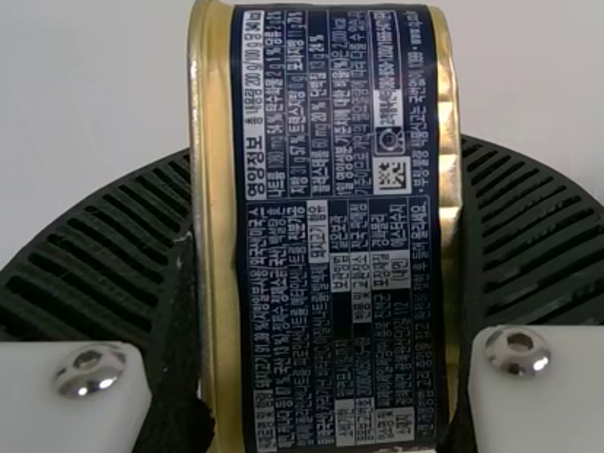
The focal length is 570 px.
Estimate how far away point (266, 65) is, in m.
0.099
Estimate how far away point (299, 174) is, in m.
0.099
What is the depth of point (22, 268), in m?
0.087
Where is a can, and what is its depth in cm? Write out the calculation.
Pixel: (323, 105)
Endpoints: (197, 239), (455, 230)
Size in the image = √((455 − 197)² + (239 − 230)²) = 258 px
Physical size ≈ 4.5 cm
Distance = focal length × physical size / size in the image = 570 × 4.5 / 258 = 9.9 cm
